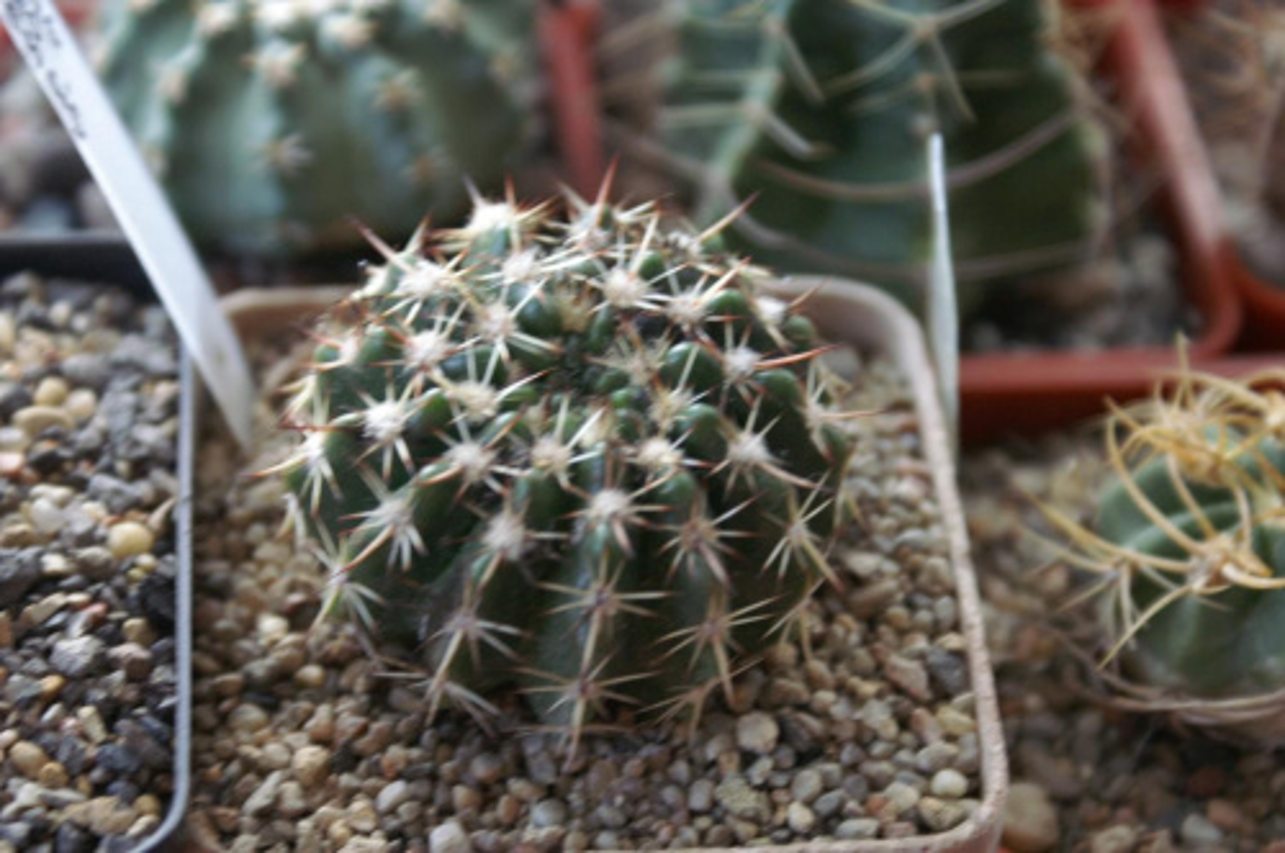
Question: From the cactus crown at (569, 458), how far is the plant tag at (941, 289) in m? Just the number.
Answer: 0.056

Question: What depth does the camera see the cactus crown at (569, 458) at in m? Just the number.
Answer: 0.205

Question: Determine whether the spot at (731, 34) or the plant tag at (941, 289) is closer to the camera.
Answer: plant tag at (941, 289)

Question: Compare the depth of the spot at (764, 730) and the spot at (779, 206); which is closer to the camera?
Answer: spot at (764, 730)

